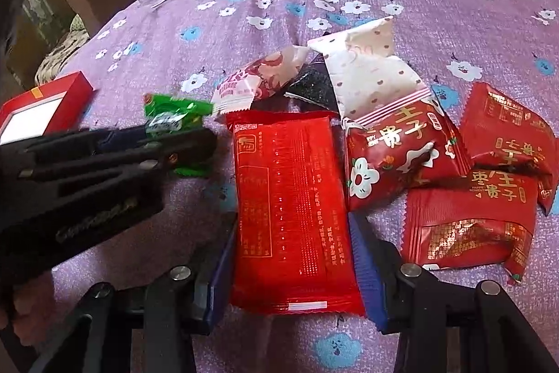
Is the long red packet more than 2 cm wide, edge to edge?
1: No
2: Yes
2: Yes
